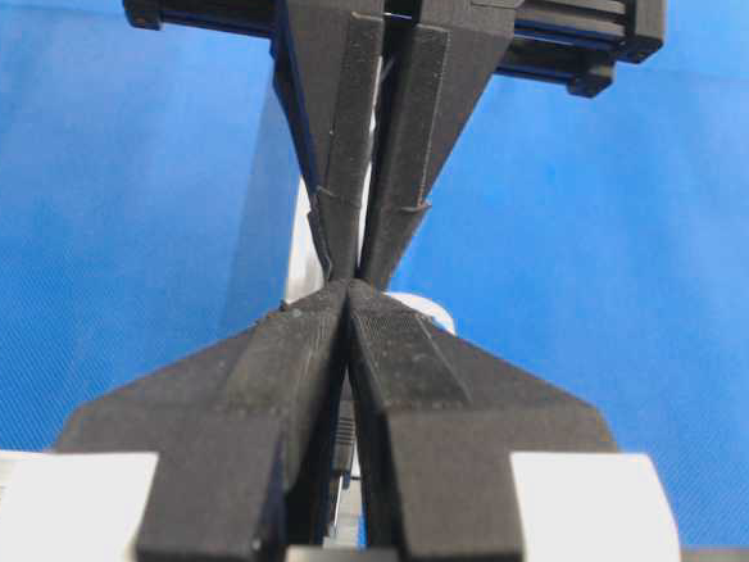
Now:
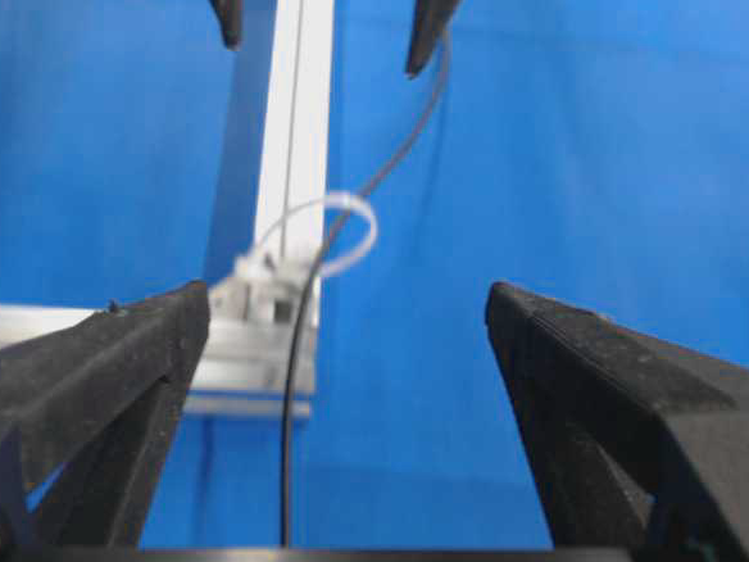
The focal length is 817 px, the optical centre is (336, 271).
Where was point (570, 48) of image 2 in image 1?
[692, 80]
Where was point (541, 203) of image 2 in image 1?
[672, 286]
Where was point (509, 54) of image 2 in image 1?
[616, 88]
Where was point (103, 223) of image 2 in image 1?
[76, 311]
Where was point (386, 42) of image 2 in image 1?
hidden
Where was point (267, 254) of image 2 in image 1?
hidden
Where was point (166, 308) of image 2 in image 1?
on the gripper
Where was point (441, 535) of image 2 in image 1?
out of view
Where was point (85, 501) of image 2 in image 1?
on the gripper
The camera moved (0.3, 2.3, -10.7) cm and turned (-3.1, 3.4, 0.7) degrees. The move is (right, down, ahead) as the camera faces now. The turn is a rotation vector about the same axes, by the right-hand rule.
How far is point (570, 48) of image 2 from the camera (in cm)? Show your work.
In image 1: (692, 80)
Lens distortion: small
Without the rotation = (692, 80) rotated by (3.1, -3.4, -0.7) degrees = (638, 34)
Shift in x = 638 - 570 = 68 px
Pixels from centre = 638 - 336 = 302 px
Depth = (focal length * move right - pixels from centre * move ahead) / shift = (817 * 0.3 - 302 * (-10.7)) / 68 = (245.1 - (-3231.4)) / 68 = 3476.5 / 68 = 51.1 cm
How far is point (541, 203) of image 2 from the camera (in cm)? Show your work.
In image 1: (672, 286)
Lens distortion: small
Without the rotation = (672, 286) rotated by (3.1, -3.4, -0.7) degrees = (617, 238)
Shift in x = 617 - 541 = 76 px
Pixels from centre = 617 - 336 = 281 px
Depth = (focal length * move right - pixels from centre * move ahead) / shift = (817 * 0.3 - 281 * (-10.7)) / 76 = (245.1 - (-3006.7)) / 76 = 3251.8 / 76 = 42.8 cm
